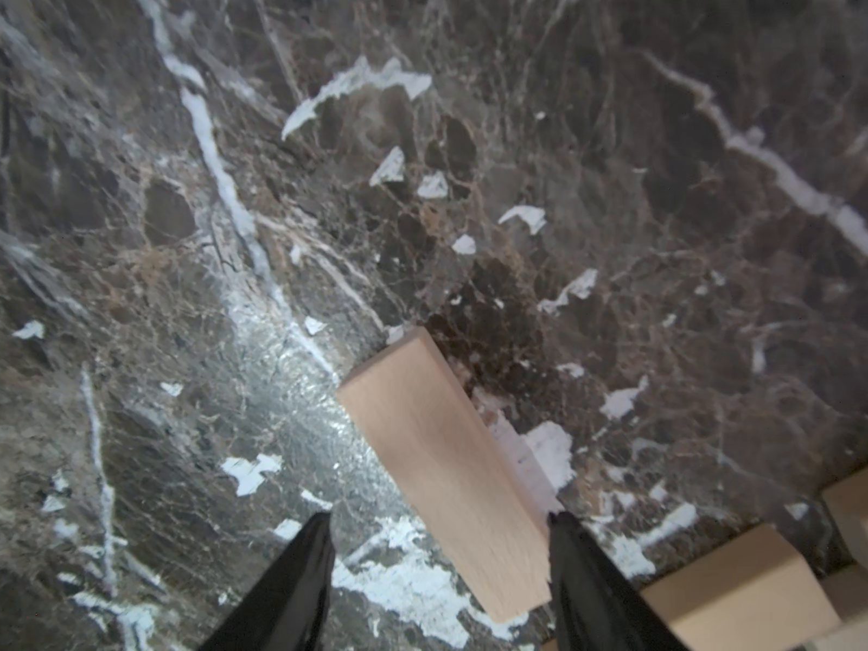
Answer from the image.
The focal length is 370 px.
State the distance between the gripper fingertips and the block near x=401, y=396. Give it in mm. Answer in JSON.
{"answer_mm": 35}

